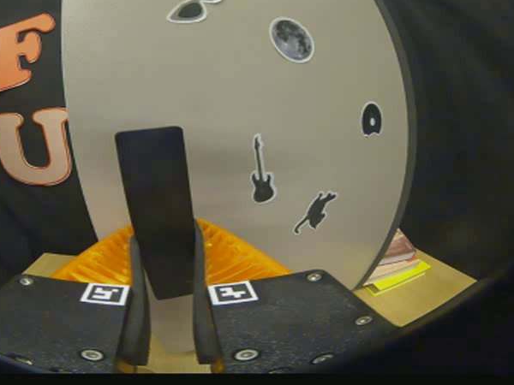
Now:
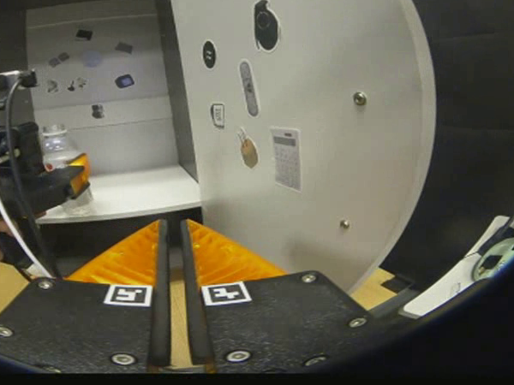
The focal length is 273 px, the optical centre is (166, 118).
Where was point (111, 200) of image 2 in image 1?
hidden
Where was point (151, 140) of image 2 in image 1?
hidden
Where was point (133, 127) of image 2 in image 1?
hidden
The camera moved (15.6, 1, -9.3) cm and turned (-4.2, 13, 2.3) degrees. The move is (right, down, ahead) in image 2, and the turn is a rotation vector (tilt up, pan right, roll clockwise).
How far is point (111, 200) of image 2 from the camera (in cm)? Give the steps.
In image 1: hidden, so can't triangulate
Estimated depth ≈ 62.2 cm
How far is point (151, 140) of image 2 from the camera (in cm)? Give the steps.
In image 1: hidden, so can't triangulate
Estimated depth ≈ 90.6 cm
